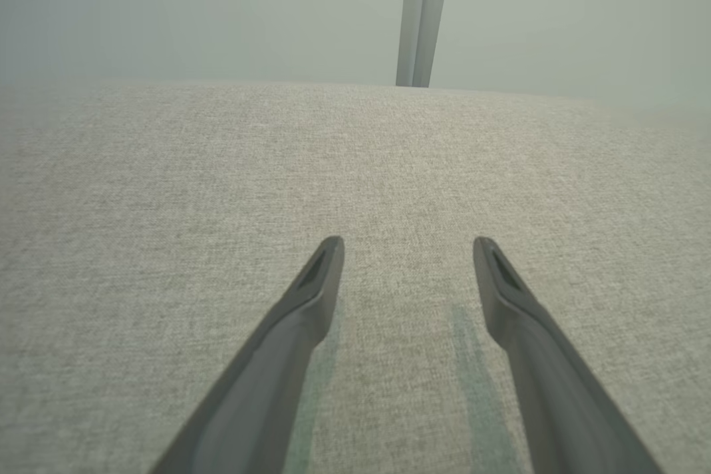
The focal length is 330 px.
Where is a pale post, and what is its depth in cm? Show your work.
Pixel: (420, 40)
Edge pixels: (399, 40), (436, 44)
Size in the image = √((436 − 399)² + (44 − 40)²) = 37 px
Physical size ≈ 6.4 cm
Depth = focal length × physical size / size in the image = 330 × 6.4 / 37 = 57.1 cm
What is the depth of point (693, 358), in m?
0.117
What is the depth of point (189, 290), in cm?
11.2
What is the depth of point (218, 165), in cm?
16.3
